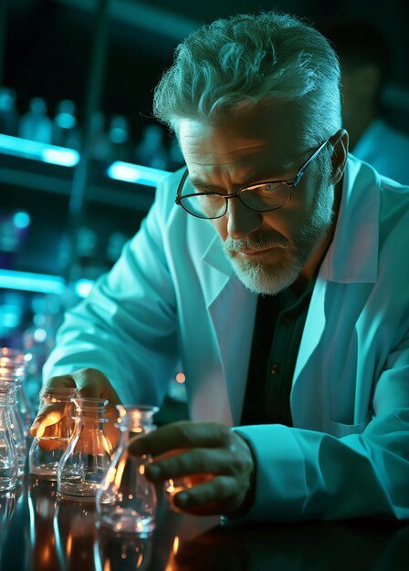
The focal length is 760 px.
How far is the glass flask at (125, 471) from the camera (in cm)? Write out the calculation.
Opposite edges: (129, 406), (125, 533)
Actual size ≈ 16.3 cm
Size in the image = sqrt((129 - 125)^2 + (533 - 406)^2) = 127 px
Depth = focal length * actual size / size in the image = 760 * 16.3 / 127 = 97.5 cm
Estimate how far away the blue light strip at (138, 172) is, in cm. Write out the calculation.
Opposite edges: (107, 168), (163, 178)
Actual size ≈ 34.2 cm
Size in the image = sqrt((163 - 107)^2 + (178 - 168)^2) = 57 px
Depth = focal length * actual size / size in the image = 760 * 34.2 / 57 = 456.0 cm
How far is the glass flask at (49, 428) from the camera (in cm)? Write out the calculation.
Opposite edges: (64, 388), (37, 477)
Actual size ≈ 15.6 cm
Size in the image = sqrt((64 - 37)^2 + (477 - 388)^2) = 93 px
Depth = focal length * actual size / size in the image = 760 * 15.6 / 93 = 127.5 cm
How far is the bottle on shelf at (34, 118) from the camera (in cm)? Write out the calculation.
Opposite edges: (35, 97), (35, 141)
Actual size ≈ 24.5 cm
Size in the image = 141 - 97 = 44 px
Depth = focal length * actual size / size in the image = 760 * 24.5 / 44 = 423.2 cm
